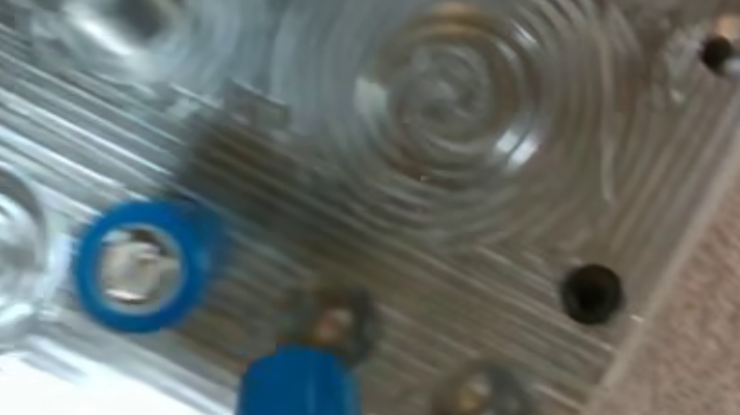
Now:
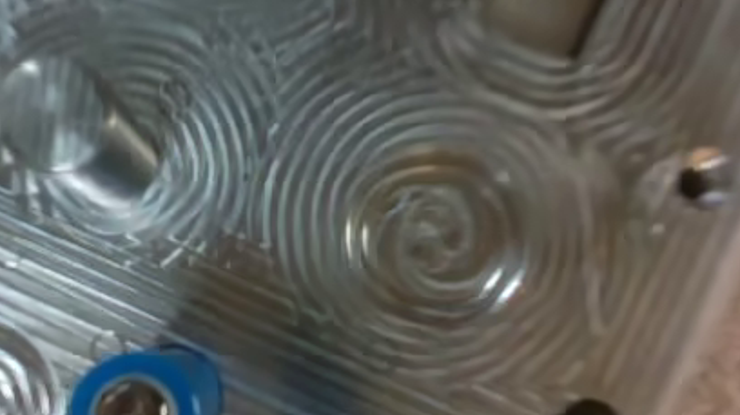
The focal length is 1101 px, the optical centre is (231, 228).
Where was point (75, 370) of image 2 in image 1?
[77, 218]
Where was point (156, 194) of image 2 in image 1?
[170, 44]
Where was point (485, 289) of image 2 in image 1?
[497, 151]
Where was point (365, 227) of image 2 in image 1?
[381, 85]
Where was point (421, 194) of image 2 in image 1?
[441, 54]
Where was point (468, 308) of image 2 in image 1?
[479, 171]
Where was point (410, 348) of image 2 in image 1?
[418, 210]
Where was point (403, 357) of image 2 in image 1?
[409, 217]
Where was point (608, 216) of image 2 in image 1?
[627, 84]
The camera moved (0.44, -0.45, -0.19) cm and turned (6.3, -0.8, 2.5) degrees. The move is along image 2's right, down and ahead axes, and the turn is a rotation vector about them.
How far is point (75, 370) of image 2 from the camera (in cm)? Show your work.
Match in image 1: (77, 218)
Lens distortion: small
Without the rotation = (77, 218) rotated by (-6.3, 0.8, -2.5) degrees = (94, 346)
Disparity in y = 346 - 370 = -24 px
Pixels from centre = 346 - 228 = 118 px
Depth = (focal length × move down - pixels from centre × move ahead) / disparity = (1101 × (-0.45) - 118 × (-0.19)) / (-24) = (-495.45 - (-22.42)) / (-24) = -473.03 / (-24) = 19.7 cm
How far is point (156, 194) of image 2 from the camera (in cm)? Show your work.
Match in image 1: (170, 44)
Lens distortion: small
Without the rotation = (170, 44) rotated by (-6.3, 0.8, -2.5) degrees = (181, 169)
Disparity in x = 181 - 156 = 25 px
Pixels from centre = 181 - 231 = -50 px
Depth = (focal length × move right - pixels from centre × move ahead) / disparity = (1101 × 0.44 - (-50) × (-0.19)) / 25 = (484.44 - 9.5) / 25 = 474.94 / 25 = 19.0 cm
